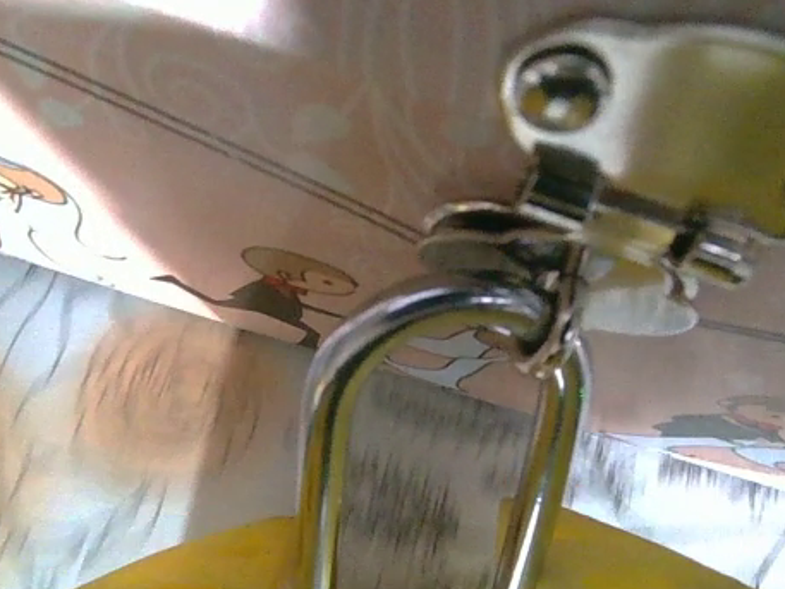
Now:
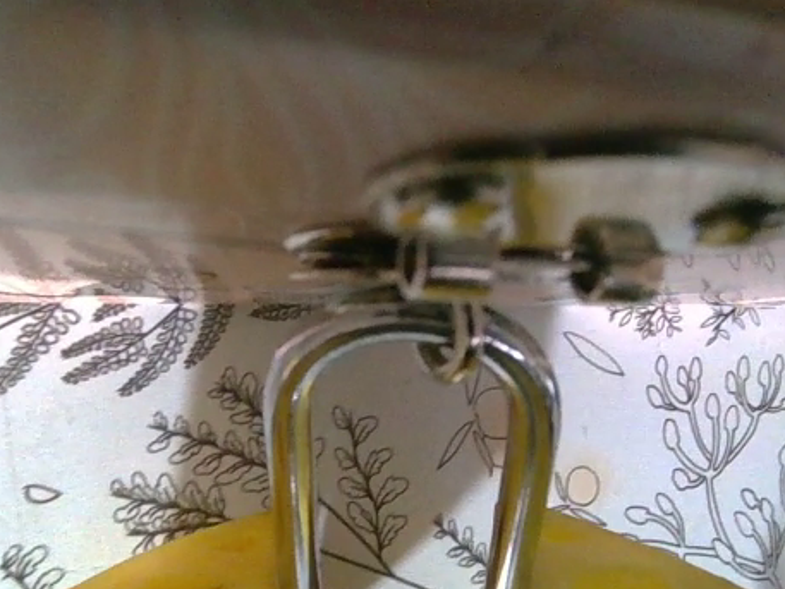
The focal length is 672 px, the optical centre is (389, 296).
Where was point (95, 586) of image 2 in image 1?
on the gripper
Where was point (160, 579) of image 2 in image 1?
on the gripper
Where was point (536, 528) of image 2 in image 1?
on the gripper
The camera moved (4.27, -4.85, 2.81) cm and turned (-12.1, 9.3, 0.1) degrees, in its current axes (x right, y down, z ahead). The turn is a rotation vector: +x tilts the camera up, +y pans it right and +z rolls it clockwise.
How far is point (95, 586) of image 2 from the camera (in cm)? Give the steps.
Same point in image 1: it moves with the camera, so can't triangulate
Estimated depth: about 7.1 cm
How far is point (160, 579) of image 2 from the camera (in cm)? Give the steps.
Same point in image 1: it moves with the camera, so can't triangulate
Estimated depth: about 7.2 cm
